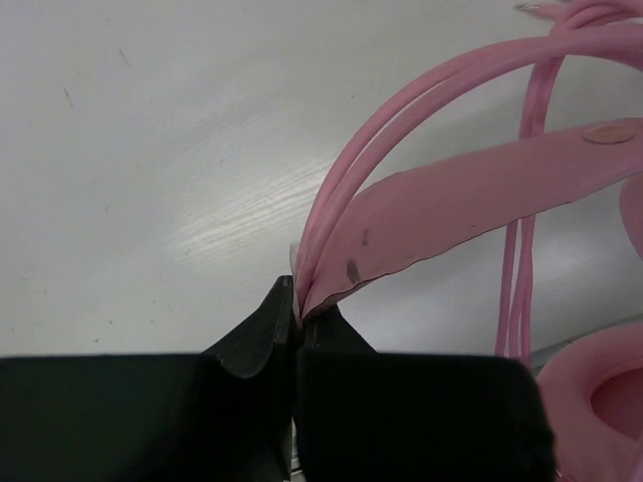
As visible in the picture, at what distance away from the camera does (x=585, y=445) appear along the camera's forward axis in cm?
15.3

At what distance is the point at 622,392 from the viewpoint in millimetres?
175

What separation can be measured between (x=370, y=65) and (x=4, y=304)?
0.417 metres

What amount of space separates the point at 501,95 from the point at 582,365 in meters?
0.219

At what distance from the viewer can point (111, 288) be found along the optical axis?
1.233 ft

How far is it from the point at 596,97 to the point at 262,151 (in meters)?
0.273

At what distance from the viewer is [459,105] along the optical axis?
1.050 feet

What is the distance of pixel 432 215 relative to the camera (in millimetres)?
108

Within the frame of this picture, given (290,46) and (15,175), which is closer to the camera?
(290,46)

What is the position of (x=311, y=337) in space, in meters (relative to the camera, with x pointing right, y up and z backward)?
(-0.002, -0.022, -0.092)

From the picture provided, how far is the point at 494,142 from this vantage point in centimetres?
32.2

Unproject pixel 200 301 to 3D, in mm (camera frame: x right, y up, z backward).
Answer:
(-113, -53, -369)

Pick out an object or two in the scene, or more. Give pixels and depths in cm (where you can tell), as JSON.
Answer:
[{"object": "ear cup", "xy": [598, 377], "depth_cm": 18.1}, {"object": "flat pink band", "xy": [482, 192]}]

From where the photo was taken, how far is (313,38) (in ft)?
1.066

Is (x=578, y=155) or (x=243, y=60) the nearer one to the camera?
(x=578, y=155)

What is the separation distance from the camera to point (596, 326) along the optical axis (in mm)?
334

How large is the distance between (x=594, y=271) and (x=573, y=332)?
0.056 metres

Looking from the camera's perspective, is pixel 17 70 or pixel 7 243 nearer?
pixel 17 70
